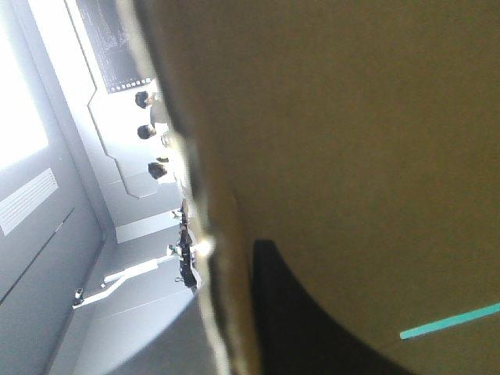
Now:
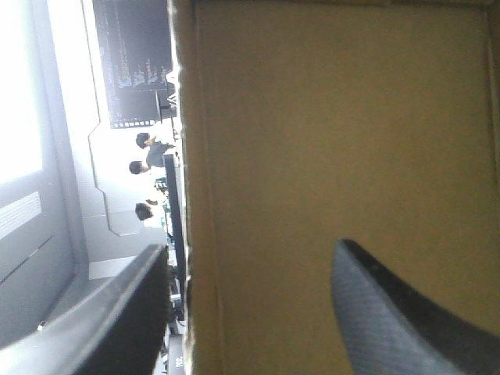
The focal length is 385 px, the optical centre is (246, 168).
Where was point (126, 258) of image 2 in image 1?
[149, 218]
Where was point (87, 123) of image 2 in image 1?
[83, 92]
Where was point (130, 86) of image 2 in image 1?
[116, 46]
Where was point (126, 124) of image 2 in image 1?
[123, 86]
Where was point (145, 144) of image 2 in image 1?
[145, 103]
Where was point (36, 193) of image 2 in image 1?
[49, 169]
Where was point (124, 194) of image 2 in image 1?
[135, 156]
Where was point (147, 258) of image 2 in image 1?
moved
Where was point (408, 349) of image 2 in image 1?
on the gripper
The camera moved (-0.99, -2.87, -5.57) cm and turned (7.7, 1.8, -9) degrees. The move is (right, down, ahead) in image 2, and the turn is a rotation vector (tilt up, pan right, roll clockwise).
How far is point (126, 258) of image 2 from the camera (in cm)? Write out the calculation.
In image 1: (149, 218)
Lens distortion: small
Corrected for the turn = (149, 218) rotated by (-7.7, -1.8, 9) degrees = (122, 255)
Parallax in x = 122 - 126 = -4 px, too small to triangulate
Depth ≈ 329.9 cm
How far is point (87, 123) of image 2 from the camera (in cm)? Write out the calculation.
In image 1: (83, 92)
Lens distortion: small
Corrected for the turn = (83, 92) rotated by (-7.7, -1.8, 9) degrees = (82, 119)
Parallax in x = 82 - 87 = -5 px, too small to triangulate
Depth ≈ 312.0 cm
